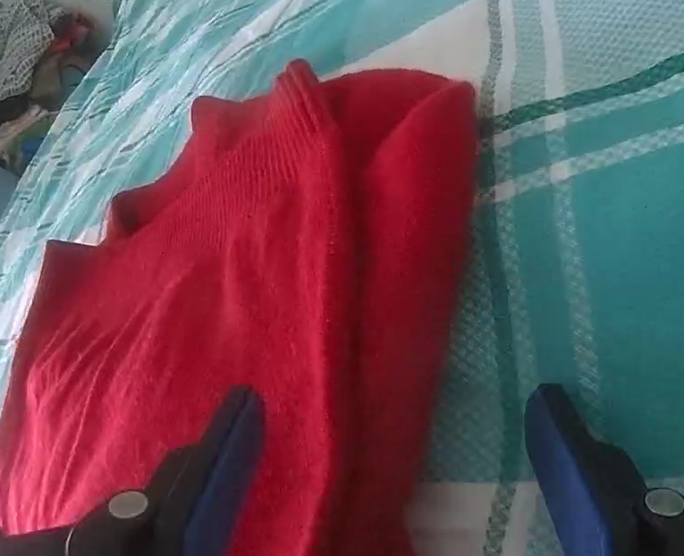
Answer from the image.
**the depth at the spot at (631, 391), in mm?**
Looks like 90 millimeters.

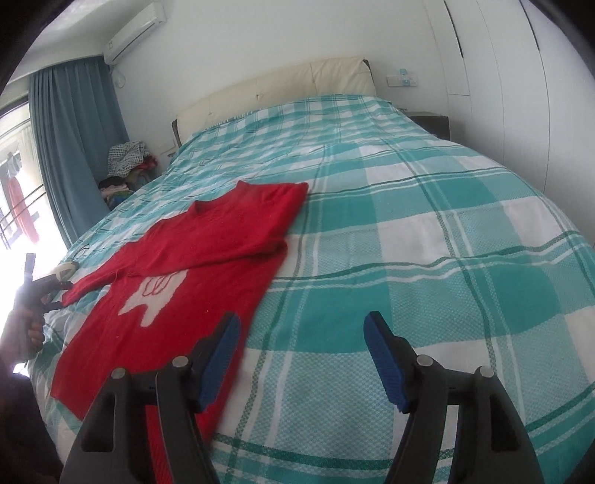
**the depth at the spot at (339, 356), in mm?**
Looks like 146 millimeters.

